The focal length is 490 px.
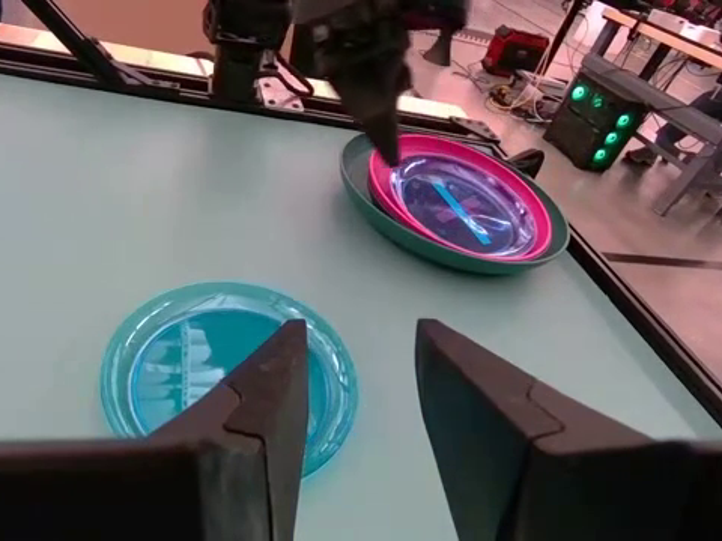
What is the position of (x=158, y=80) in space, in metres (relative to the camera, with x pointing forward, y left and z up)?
(0.571, 0.247, 0.232)

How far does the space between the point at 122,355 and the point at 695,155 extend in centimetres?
378.6

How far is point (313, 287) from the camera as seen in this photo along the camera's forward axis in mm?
396

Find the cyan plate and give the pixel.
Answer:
[230, 371]

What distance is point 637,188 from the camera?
359.8 cm

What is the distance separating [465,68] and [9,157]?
15.394 ft

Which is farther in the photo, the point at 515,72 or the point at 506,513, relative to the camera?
the point at 515,72

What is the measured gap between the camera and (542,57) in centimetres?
449.0

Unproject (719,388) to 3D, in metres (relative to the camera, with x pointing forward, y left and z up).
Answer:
(0.441, -0.301, -0.100)

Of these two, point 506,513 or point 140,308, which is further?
point 140,308

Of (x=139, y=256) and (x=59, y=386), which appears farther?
(x=139, y=256)

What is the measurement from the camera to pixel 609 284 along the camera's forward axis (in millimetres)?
526

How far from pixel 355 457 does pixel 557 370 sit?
0.659 feet

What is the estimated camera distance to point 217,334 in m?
0.323

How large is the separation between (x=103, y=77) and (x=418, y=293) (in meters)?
0.434

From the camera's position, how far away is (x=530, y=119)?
157.37 inches

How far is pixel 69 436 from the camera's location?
24.9 cm

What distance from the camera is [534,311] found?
463 millimetres
